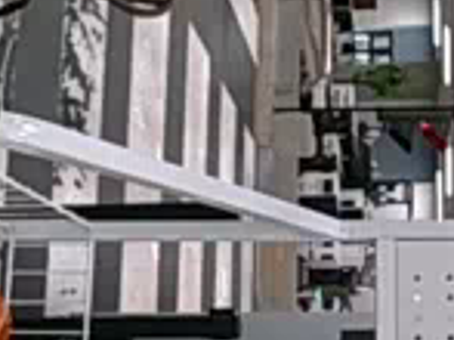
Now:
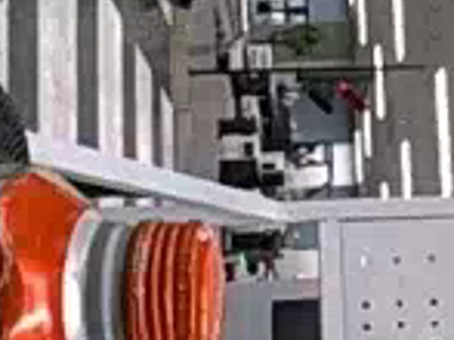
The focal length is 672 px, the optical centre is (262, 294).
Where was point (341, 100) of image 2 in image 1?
[422, 139]
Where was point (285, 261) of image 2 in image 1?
[361, 297]
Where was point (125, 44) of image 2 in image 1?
[211, 82]
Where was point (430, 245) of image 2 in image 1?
out of view
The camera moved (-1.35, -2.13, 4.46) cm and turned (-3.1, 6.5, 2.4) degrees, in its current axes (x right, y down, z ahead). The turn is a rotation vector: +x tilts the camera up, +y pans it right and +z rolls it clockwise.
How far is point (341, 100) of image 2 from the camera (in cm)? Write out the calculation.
In image 1: (422, 139)
Lens distortion: small
Corrected for the turn = (422, 139) rotated by (3.1, -6.5, -2.4) degrees = (338, 99)
Parallax in x = 338 - 341 = -3 px, too small to triangulate
Depth ≈ 799.9 cm
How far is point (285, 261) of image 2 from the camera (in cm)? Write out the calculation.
In image 1: (361, 297)
Lens distortion: small
Corrected for the turn = (361, 297) rotated by (3.1, -6.5, -2.4) degrees = (283, 258)
Parallax in y = 258 - 261 = -3 px, too small to triangulate
Depth ≈ 899.9 cm
